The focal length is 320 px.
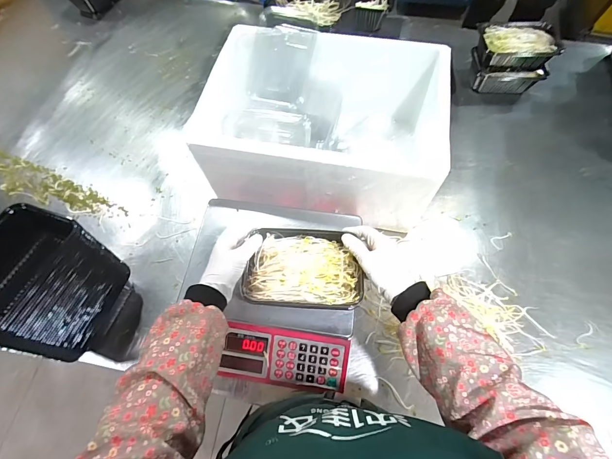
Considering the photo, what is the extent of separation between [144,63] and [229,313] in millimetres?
831

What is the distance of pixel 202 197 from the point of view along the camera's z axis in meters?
0.75

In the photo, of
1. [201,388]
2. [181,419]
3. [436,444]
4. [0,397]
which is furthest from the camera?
[0,397]

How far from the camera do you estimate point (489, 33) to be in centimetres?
77.6

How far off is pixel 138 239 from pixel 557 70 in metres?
1.16

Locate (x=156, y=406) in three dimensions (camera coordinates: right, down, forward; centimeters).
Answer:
(-15.8, 18.6, 33.6)

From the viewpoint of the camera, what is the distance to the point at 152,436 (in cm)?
30.8

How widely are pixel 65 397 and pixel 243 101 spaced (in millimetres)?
1409

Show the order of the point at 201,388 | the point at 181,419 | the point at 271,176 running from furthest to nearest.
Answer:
1. the point at 271,176
2. the point at 201,388
3. the point at 181,419

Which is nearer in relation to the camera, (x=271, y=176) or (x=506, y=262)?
(x=271, y=176)

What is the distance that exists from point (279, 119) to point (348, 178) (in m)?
0.23

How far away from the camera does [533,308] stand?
0.63 m

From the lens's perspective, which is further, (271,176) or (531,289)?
(531,289)

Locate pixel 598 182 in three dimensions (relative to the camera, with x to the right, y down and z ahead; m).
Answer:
(0.673, -0.109, 0.735)

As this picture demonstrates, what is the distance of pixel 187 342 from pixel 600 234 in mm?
834

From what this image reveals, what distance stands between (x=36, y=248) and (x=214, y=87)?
414 millimetres

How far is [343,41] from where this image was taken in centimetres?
64.7

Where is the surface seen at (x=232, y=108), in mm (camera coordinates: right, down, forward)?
(-150, -248, 656)

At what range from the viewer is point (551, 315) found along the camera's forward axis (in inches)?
24.66

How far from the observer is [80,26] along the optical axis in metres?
1.05

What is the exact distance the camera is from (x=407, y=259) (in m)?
0.67

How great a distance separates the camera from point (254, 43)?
26.06 inches
